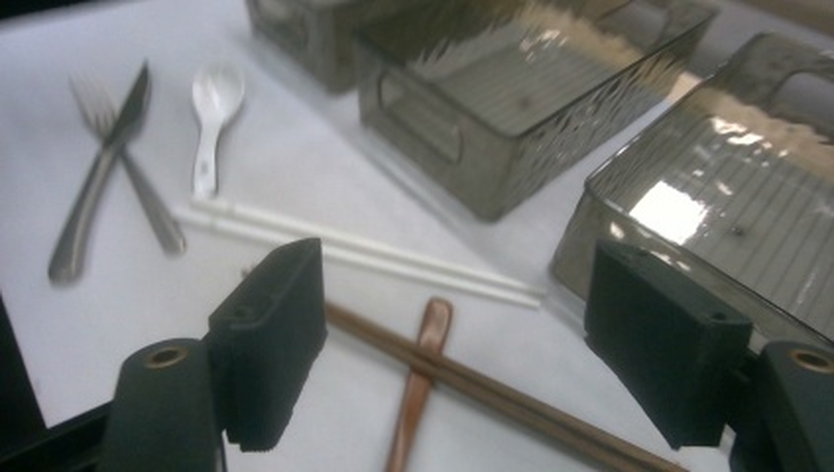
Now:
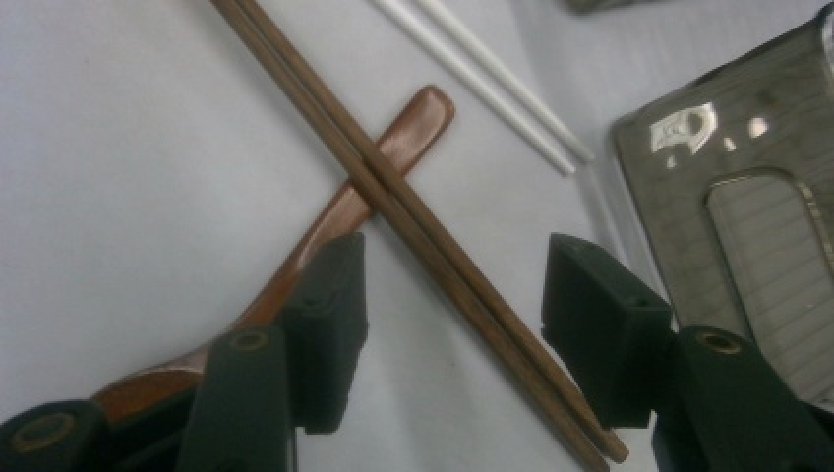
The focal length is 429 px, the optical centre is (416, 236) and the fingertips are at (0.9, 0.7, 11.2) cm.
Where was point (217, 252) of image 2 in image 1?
[352, 449]
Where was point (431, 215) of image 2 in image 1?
[468, 368]
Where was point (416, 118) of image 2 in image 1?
[432, 319]
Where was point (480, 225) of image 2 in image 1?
[502, 362]
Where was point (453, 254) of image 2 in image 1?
[493, 385]
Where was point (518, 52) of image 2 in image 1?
[472, 257]
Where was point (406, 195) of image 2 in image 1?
[448, 363]
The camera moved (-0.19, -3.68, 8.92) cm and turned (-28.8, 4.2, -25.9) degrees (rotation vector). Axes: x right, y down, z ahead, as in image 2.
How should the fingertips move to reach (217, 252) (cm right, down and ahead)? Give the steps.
Same point in image 1: (352, 449)
Lens distortion: small
Without the rotation = (352, 449) rotated by (28.8, -4.2, 25.9) degrees = (292, 175)
Parallax in y = 175 − 252 = -77 px
Pixels from centre = 175 − 236 = -61 px
Depth = (focal length × move down − pixels from centre × move ahead) ÷ parallax = (429 × (-3.68) − (-61) × 8.92) ÷ (-77) = (-1578.72 − (-544.12)) ÷ (-77) = -1034.6 ÷ (-77) = 13.4 cm
Right of the camera = (x − centre x) × depth ÷ focal length = (217 − 416) × 13.4 ÷ 429 = -6.2 cm
Down from the camera = (y − centre y) × depth ÷ focal length = (252 − 236) × 13.4 ÷ 429 = 0.5 cm
Offset = (right, down, depth) − fingertips = (-6.2, 0.5, 13.4) − (0.9, 0.7, 11.2) = (-7.1, -0.2, 2.2) cm
Between the fingers? no
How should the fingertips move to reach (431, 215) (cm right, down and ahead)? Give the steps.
Same point in image 1: (468, 368)
Lens distortion: small
Without the rotation = (468, 368) rotated by (28.8, -4.2, 25.9) degrees = (423, 156)
Parallax in y = 156 − 215 = -59 px
Pixels from centre = 156 − 236 = -80 px
Depth = (focal length × move down − pixels from centre × move ahead) ÷ parallax = (429 × (-3.68) − (-80) × 8.92) ÷ (-59) = (-1578.72 − (-713.6)) ÷ (-59) = -865.12 ÷ (-59) = 14.7 cm
Right of the camera = (x − centre x) × depth ÷ focal length = (431 − 416) × 14.7 ÷ 429 = 0.5 cm
Down from the camera = (y − centre y) × depth ÷ focal length = (215 − 236) × 14.7 ÷ 429 = -0.7 cm
Offset = (right, down, depth) − fingertips = (0.5, -0.7, 14.7) − (0.9, 0.7, 11.2) = (-0.4, -1.4, 3.5) cm
Between the fingers? no
